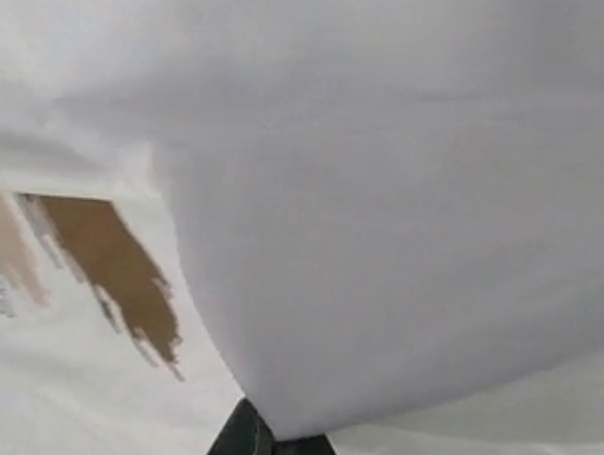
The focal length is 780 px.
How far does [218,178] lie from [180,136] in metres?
0.029

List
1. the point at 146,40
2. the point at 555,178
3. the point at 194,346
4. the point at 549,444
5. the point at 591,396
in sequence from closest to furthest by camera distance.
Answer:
the point at 555,178 < the point at 591,396 < the point at 549,444 < the point at 146,40 < the point at 194,346

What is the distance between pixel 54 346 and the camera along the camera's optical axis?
30.1cm

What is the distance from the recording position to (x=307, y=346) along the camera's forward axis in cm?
19.3

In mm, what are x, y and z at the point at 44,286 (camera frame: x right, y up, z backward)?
(-96, -22, -290)

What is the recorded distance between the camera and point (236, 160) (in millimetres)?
203

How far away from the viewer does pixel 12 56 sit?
255mm

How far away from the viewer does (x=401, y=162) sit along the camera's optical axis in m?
0.177

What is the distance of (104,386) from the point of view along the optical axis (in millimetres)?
297

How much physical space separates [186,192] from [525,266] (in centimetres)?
9.5

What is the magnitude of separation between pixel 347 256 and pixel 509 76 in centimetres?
5.3

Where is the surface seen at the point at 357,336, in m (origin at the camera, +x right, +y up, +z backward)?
(0.013, -0.026, -0.187)

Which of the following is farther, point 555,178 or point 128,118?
point 128,118

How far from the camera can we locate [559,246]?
0.529ft

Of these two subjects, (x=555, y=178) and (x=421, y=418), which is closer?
(x=555, y=178)

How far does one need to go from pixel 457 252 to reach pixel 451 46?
5.2 cm

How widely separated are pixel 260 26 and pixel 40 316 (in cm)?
15.1

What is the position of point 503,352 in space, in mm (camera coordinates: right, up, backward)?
(46, -28, -176)

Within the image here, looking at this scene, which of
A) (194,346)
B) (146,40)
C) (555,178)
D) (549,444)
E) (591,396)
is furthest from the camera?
(194,346)

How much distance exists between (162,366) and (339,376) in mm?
107

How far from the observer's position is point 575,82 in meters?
0.162

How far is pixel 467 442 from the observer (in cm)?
22.4

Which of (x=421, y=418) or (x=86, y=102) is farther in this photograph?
(x=86, y=102)
